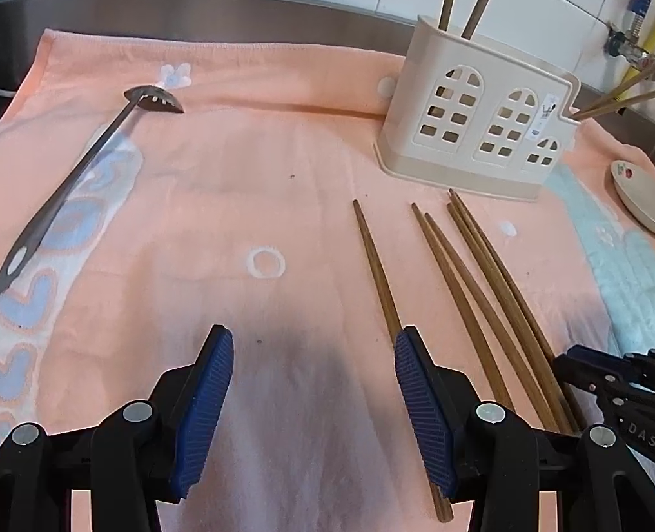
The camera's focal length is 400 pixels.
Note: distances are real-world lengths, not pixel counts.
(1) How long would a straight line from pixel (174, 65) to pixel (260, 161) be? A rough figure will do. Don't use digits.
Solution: sixteen centimetres
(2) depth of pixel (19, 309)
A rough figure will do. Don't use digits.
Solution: eighteen centimetres
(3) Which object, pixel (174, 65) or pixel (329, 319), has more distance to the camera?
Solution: pixel (174, 65)
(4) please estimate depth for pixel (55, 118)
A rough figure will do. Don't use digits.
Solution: twenty-seven centimetres
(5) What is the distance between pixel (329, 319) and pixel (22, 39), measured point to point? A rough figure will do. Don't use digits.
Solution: forty-five centimetres
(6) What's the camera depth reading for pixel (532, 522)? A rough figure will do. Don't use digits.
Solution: five centimetres
